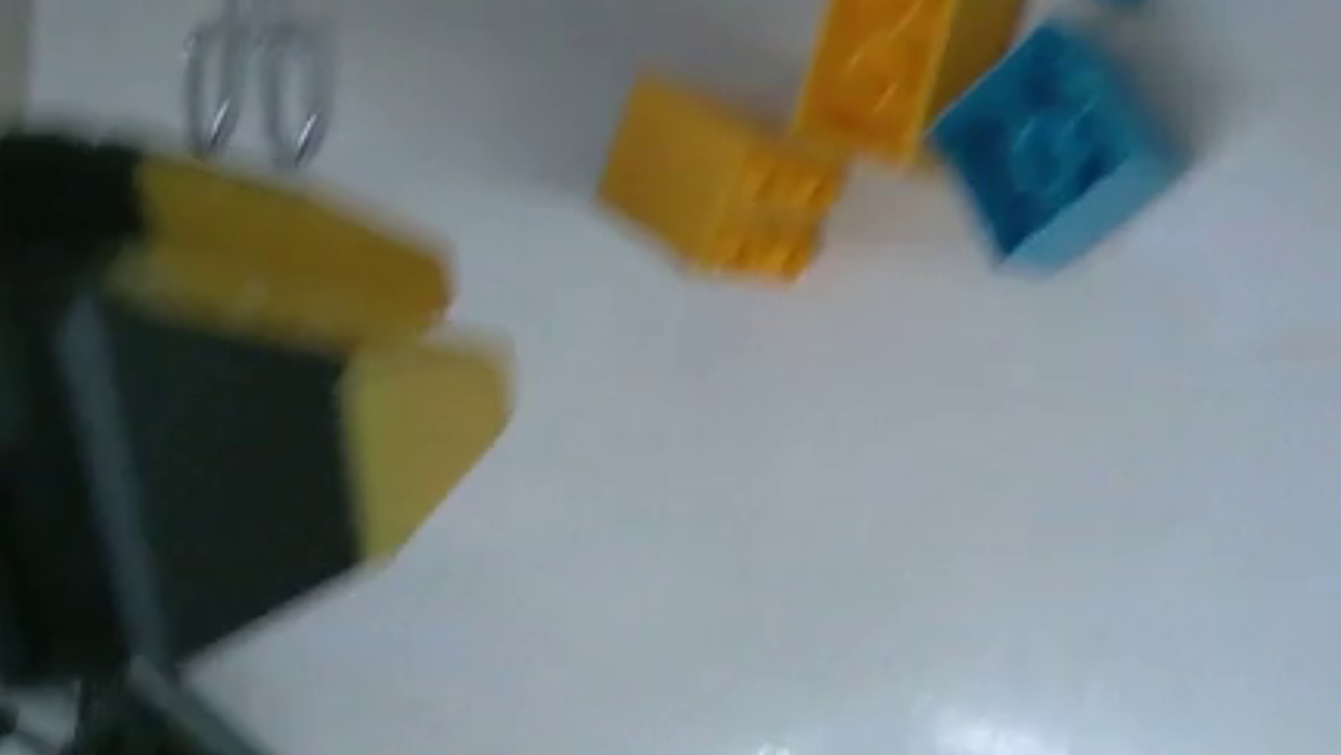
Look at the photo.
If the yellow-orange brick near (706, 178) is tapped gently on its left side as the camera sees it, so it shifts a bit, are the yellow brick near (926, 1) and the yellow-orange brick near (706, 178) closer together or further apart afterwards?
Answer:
closer together
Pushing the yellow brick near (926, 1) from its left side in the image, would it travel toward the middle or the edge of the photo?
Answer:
the edge
